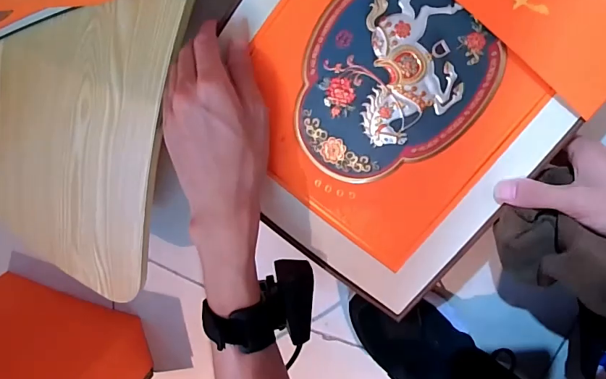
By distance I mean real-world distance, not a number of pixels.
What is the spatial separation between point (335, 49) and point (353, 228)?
14.2 cm

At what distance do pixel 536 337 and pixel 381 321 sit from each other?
0.644ft

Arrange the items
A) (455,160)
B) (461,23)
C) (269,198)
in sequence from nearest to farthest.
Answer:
(461,23)
(455,160)
(269,198)

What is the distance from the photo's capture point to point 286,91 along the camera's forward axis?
0.344 metres

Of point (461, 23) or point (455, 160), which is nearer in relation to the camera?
point (461, 23)

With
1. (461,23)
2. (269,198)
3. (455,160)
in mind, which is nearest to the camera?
(461,23)

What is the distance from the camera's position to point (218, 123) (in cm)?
30.8

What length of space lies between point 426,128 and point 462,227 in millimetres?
85

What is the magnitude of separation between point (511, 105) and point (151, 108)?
0.298 meters

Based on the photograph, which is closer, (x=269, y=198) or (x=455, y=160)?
(x=455, y=160)

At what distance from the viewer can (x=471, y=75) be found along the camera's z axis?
0.972 ft

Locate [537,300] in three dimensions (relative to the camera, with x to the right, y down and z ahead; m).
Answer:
(0.256, 0.129, 0.439)

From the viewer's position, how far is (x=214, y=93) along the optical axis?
1.010ft

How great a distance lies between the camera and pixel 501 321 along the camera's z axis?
17.98 inches

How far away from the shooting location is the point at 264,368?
33.4 centimetres

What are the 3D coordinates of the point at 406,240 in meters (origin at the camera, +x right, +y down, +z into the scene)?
(0.083, 0.042, 0.351)

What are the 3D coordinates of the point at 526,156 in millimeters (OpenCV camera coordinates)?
(165, -25, 301)

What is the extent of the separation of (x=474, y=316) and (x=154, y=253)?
418 mm

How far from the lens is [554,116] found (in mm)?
285

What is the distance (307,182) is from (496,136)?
0.153 meters

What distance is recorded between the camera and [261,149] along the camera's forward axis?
32.5cm

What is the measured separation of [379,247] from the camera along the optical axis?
360mm
